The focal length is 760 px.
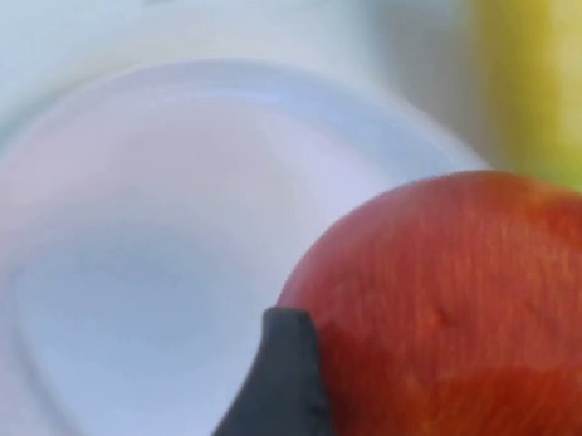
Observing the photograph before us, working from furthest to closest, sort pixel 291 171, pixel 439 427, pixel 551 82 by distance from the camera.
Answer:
pixel 291 171 > pixel 551 82 > pixel 439 427

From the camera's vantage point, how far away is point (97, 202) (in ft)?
0.79

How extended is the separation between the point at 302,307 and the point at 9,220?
150 mm

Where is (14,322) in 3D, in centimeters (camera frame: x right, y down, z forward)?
(-9.1, 3.4, 24.7)

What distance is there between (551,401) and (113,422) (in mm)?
195

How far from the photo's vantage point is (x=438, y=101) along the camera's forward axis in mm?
225

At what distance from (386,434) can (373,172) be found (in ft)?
0.46

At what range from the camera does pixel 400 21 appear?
0.729 ft

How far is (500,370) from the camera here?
9.5 cm

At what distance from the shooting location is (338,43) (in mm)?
224

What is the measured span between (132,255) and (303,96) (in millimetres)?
75

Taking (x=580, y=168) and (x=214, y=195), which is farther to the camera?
(x=214, y=195)

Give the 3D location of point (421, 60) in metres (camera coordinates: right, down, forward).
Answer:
(0.037, -0.045, 0.223)

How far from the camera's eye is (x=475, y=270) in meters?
0.10

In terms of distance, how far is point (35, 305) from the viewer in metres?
0.25

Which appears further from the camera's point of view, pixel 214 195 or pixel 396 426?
pixel 214 195

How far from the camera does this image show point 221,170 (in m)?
0.23

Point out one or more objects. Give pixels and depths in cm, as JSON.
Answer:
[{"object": "pink plate", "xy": [135, 277], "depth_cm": 24.5}, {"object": "banana", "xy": [548, 24], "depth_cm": 19.8}, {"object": "apple", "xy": [485, 314], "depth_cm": 9.9}]
